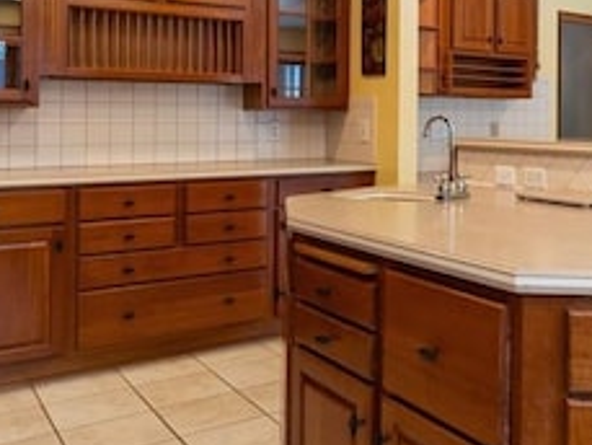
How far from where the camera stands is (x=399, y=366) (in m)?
1.75

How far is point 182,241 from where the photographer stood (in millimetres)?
4018

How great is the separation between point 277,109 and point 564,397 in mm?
3372

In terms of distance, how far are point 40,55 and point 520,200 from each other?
245cm

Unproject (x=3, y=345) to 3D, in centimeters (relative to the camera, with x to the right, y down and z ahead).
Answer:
(-116, 48, 381)

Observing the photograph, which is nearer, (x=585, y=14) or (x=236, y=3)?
(x=236, y=3)

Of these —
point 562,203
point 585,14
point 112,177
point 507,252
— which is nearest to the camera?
point 507,252

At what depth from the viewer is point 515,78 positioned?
16.6 ft

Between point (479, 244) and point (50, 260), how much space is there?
2.56 metres

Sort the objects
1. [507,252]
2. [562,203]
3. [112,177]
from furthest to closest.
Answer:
[112,177], [562,203], [507,252]

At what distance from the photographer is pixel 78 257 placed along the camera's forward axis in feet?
12.6

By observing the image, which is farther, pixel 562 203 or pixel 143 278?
pixel 143 278

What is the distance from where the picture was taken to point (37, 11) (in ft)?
12.7

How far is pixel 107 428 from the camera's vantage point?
3.39 m

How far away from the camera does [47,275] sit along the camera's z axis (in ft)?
12.5

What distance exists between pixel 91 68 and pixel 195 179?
75cm

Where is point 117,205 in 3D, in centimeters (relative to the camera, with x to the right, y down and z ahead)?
(-76, -11, 387)

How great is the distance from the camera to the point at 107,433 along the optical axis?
11.0 ft

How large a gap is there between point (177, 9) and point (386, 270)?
2.72m

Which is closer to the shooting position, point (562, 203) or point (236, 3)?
point (562, 203)

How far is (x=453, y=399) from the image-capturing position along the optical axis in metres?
1.58

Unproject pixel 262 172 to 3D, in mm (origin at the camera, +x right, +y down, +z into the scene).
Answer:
(-144, -273, 4128)

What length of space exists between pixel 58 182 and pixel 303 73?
1.43 metres
